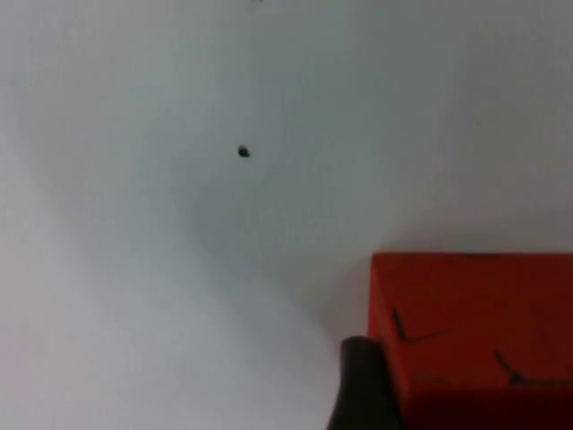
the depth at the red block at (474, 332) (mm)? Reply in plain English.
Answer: In camera coordinates, the red block at (474, 332) has a depth of 103 mm.
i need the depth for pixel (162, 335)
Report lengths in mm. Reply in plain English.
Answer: The picture puts pixel (162, 335) at a depth of 149 mm.
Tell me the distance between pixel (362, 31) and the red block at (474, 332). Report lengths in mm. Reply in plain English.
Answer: The 3D distance between pixel (362, 31) and the red block at (474, 332) comes to 67 mm.
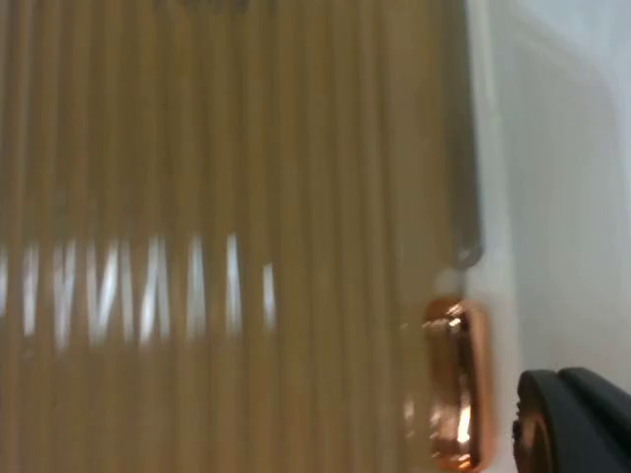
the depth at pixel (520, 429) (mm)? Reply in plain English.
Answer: In camera coordinates, pixel (520, 429) has a depth of 122 mm.
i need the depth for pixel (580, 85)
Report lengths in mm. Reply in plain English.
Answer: The picture puts pixel (580, 85) at a depth of 276 mm.
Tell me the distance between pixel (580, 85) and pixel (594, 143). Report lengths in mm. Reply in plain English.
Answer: The 3D distance between pixel (580, 85) and pixel (594, 143) comes to 29 mm.
